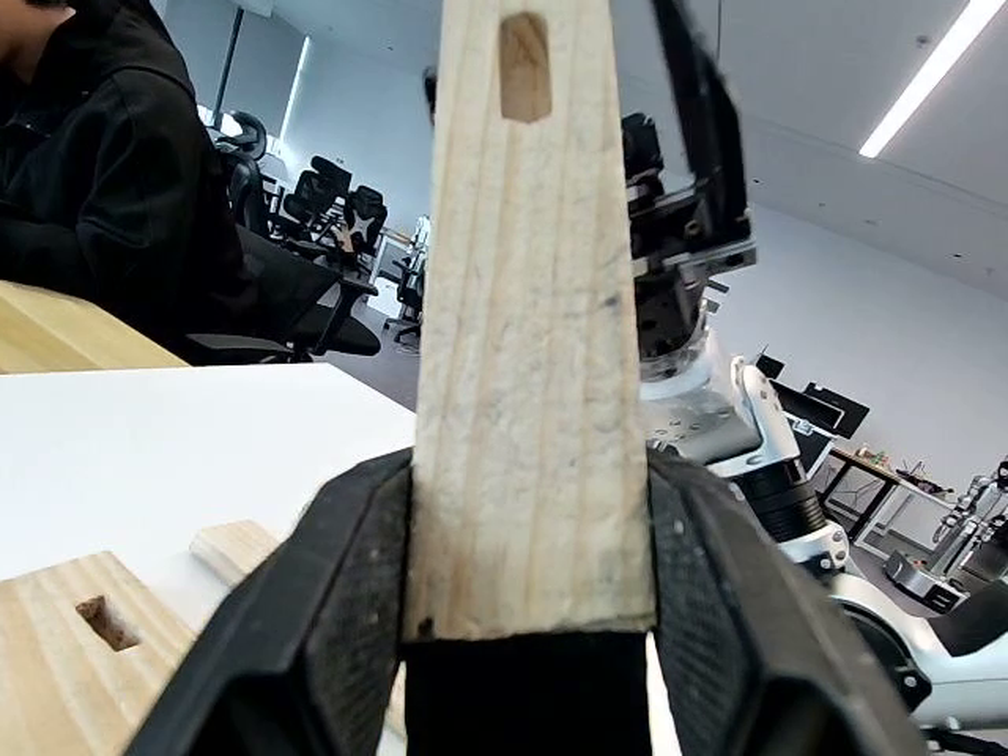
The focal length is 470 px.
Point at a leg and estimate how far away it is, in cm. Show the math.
Pixel: (528, 347)
Endpoints: (424, 319), (635, 319)
Size in pixels = 635 - 424 = 211 px
True size ≈ 3.9 cm
Depth = focal length × true size / size in pixels = 470 × 3.9 / 211 = 8.7 cm
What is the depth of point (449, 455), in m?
0.083
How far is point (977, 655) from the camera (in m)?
0.246
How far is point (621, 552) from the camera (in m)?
0.078
